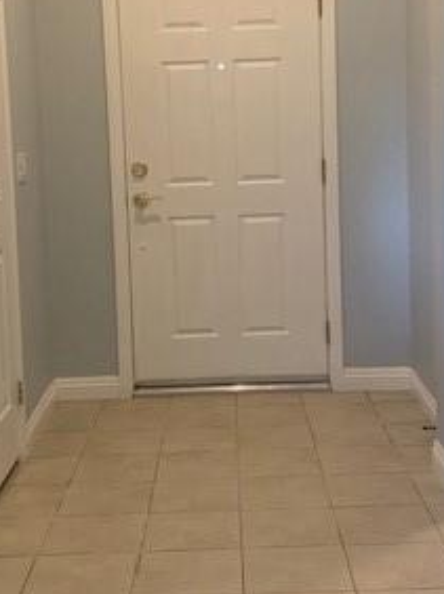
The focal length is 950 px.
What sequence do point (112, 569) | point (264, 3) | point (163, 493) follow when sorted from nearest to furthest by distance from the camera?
point (112, 569) → point (163, 493) → point (264, 3)

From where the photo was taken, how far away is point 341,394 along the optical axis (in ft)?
13.9

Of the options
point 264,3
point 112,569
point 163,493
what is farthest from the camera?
point 264,3

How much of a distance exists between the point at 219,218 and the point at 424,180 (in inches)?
36.3

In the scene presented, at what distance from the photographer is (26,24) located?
153 inches

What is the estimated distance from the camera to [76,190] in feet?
13.8

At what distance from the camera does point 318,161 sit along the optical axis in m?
4.16

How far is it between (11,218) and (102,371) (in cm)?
102

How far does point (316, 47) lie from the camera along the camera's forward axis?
4068 mm

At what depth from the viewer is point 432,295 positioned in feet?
12.1

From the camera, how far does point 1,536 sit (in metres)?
2.94

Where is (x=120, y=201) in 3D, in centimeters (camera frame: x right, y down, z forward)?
(-45, -43, 419)

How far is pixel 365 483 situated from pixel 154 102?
190cm

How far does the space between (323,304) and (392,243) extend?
41 centimetres

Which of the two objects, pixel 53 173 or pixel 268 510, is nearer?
pixel 268 510

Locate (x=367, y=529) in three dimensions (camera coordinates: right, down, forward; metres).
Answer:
(0.42, 0.67, 2.85)

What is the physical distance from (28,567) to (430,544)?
112 centimetres

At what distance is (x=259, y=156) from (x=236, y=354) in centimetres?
90

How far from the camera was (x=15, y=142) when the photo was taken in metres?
3.67

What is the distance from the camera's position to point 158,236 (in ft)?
13.9

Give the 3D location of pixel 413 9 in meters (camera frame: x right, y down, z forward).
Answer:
(0.80, -1.20, 3.89)

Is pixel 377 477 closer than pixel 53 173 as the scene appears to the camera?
Yes

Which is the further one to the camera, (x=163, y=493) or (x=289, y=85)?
(x=289, y=85)
